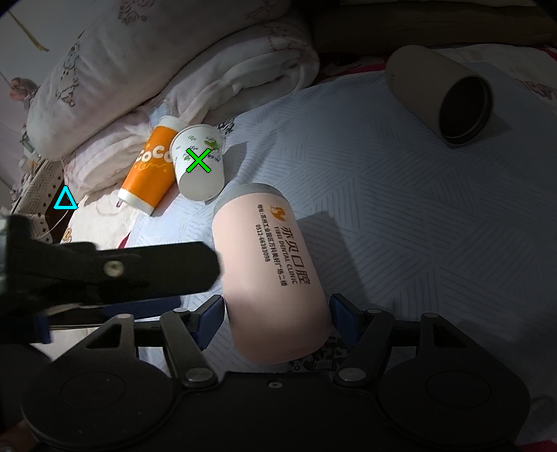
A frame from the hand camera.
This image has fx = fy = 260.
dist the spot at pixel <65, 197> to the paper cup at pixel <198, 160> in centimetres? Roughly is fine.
108 cm
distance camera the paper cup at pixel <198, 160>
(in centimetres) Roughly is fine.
26 cm
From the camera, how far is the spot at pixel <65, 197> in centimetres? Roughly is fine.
89 cm
